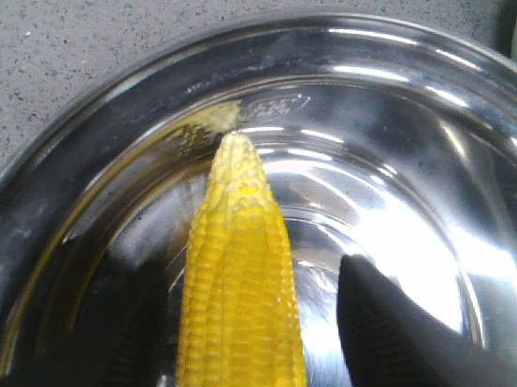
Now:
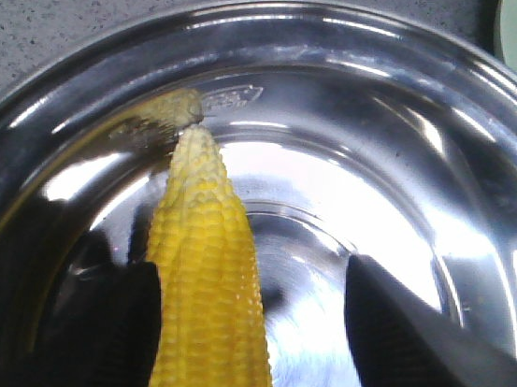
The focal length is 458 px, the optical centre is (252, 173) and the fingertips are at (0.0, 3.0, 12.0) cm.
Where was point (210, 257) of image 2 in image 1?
[253, 260]
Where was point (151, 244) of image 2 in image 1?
[194, 246]
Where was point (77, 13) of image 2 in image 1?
[109, 15]
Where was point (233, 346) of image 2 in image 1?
[274, 347]
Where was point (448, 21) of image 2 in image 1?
[470, 39]
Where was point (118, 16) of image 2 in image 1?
[149, 19]
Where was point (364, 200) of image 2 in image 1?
[392, 210]
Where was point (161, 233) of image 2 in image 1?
[204, 235]
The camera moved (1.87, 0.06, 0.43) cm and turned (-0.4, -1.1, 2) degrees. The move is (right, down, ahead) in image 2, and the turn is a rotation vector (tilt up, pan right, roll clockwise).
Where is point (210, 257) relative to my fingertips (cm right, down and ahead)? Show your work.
Same point in image 1: (253, 260)
Lens distortion: small
With the camera's turn undone = (253, 260) rotated by (0.4, 1.1, -2) degrees = (265, 256)
Shift in x = 265 - 210 = 55 px
Pixels from centre = 265 - 252 = 13 px
Depth = (focal length * move right - pixels from centre * move ahead) / shift = (458 * 1.87 - 13 * 0.43) / 55 = (856.46 - 5.59) / 55 = 850.87 / 55 = 15.5 cm
Right of the camera = (x - centre x) * depth / focal length = (210 - 252) * 15.5 / 458 = -1.4 cm
Down from the camera = (y - centre y) * depth / focal length = (257 - 173) * 15.5 / 458 = 2.8 cm
Offset = (right, down, depth) - fingertips = (-1.4, 2.8, 15.5) - (0.0, 3.0, 12.0) = (-1.4, -0.2, 3.5) cm
If I closed now, would that point be between the fingertips? no
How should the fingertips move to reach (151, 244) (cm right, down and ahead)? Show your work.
Same point in image 1: (194, 246)
Lens distortion: small
With the camera's turn undone = (194, 246) rotated by (0.4, 1.1, -2) degrees = (205, 244)
Shift in x = 205 - 151 = 54 px
Pixels from centre = 205 - 252 = -47 px
Depth = (focal length * move right - pixels from centre * move ahead) / shift = (458 * 1.87 - (-47) * 0.43) / 54 = (856.46 - (-20.21)) / 54 = 876.67 / 54 = 16.2 cm
Right of the camera = (x - centre x) * depth / focal length = (151 - 252) * 16.2 / 458 = -3.6 cm
Down from the camera = (y - centre y) * depth / focal length = (244 - 173) * 16.2 / 458 = 2.5 cm
Offset = (right, down, depth) - fingertips = (-3.6, 2.5, 16.2) - (0.0, 3.0, 12.0) = (-3.6, -0.5, 4.2) cm
If I closed now, would that point be between the fingertips? no
